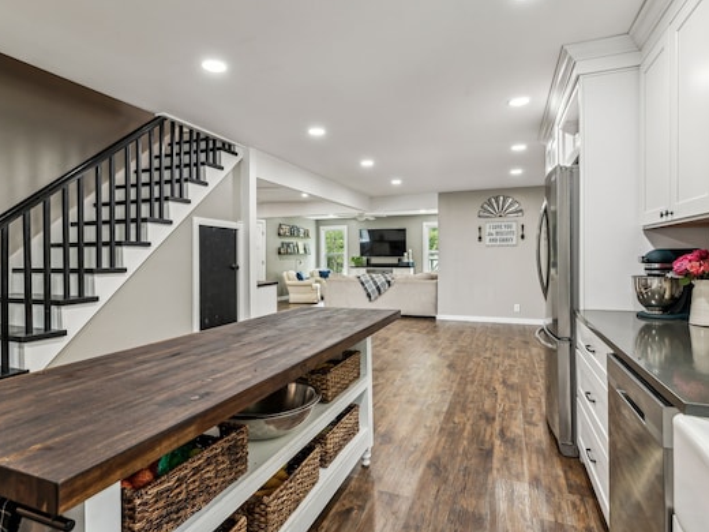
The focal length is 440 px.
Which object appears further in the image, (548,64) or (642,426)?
(548,64)

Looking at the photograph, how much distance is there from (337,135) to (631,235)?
278 centimetres

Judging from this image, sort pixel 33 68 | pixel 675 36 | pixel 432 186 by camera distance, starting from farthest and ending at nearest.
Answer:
pixel 432 186
pixel 33 68
pixel 675 36

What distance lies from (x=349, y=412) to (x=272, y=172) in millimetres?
3719

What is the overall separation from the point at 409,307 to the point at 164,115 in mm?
5781

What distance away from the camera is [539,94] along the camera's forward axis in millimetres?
3314

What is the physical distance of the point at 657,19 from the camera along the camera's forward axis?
214cm

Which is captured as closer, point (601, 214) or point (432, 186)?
point (601, 214)

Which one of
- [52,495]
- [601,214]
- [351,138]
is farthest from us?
[351,138]

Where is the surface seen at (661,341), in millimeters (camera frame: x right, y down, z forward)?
(1160, 285, 1719)

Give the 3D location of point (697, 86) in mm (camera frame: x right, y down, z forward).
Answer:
(1346, -708, 1773)

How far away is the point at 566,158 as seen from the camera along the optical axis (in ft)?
11.0

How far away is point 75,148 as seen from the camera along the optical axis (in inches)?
146

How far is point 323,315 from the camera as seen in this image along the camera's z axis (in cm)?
242

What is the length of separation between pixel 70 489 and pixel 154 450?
175 millimetres

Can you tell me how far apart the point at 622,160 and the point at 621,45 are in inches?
24.9

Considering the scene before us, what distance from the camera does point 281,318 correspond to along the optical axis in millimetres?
2329

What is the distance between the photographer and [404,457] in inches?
103

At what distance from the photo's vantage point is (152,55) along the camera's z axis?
2565mm

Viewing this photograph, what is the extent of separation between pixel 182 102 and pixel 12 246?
176cm

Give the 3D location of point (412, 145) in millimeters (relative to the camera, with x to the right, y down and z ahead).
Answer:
(623, -1323, 4770)

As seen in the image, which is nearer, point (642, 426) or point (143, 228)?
point (642, 426)

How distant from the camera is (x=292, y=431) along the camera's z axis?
173cm
